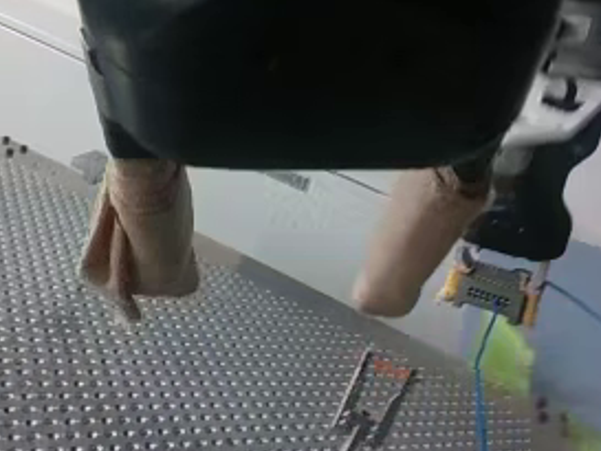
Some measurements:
### What's the z-distance of the surface at (x=58, y=3) from the camera? A rough figure will do.
I'd say 1.59 m.

### How far is it from the surface at (x=12, y=276) over to the surface at (x=249, y=320)? A rough figure will do.
They're about 0.25 m apart.

### how far between the surface at (x=439, y=447) and the surface at (x=25, y=194)
A rough figure will do.
roughly 0.55 m

### In three-dimensional space, how far apart are the surface at (x=75, y=58) and the surface at (x=285, y=438)? A rough figure will do.
Somewhere around 1.04 m.

### Compute the depth of the surface at (x=75, y=58) in camera coordinates. A rough figure will do.
The camera is 1.35 m from the surface at (x=75, y=58).

### Please report the distance between the lens and the surface at (x=439, y=447). A rough figure will do.
The depth is 0.64 m.

### Guess how far the surface at (x=285, y=438) is from the lens. A rough figure will do.
0.57 m or so.

### Which lies at a shorter distance from the camera: the surface at (x=12, y=276) or the surface at (x=25, y=194)?
The closer one is the surface at (x=12, y=276).

